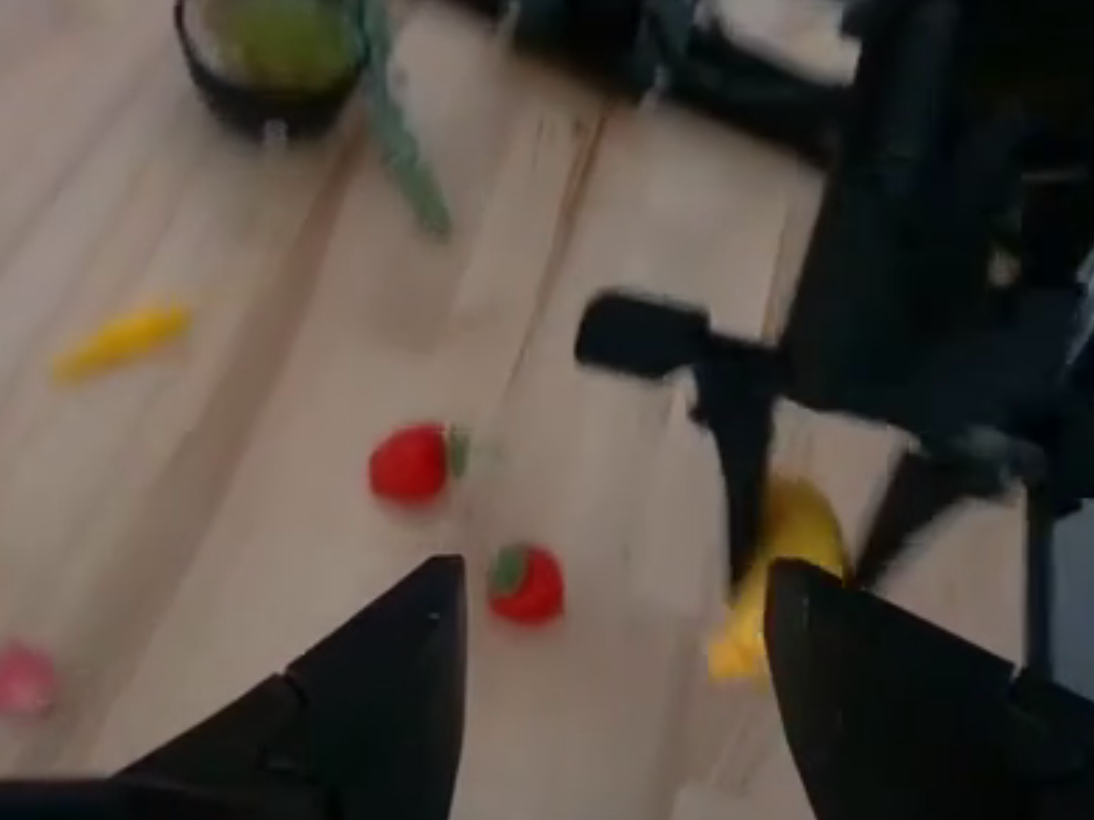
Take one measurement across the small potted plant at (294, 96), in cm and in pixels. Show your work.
True size ≈ 9.7 cm
Edge pixels: (221, 119), (387, 68)
Apparent size = √((387 - 221)² + (119 - 68)²) = 174 px
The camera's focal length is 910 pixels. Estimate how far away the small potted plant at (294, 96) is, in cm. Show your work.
Depth = focal length × true size / apparent size = 910 × 9.7 / 174 = 50.7 cm
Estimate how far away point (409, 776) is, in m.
0.076
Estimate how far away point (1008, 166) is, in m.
0.235
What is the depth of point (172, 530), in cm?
41.8
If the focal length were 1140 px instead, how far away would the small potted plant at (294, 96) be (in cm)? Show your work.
Depth = focal length × true size / apparent size = 1140 × 9.7 / 174 = 63.6 cm
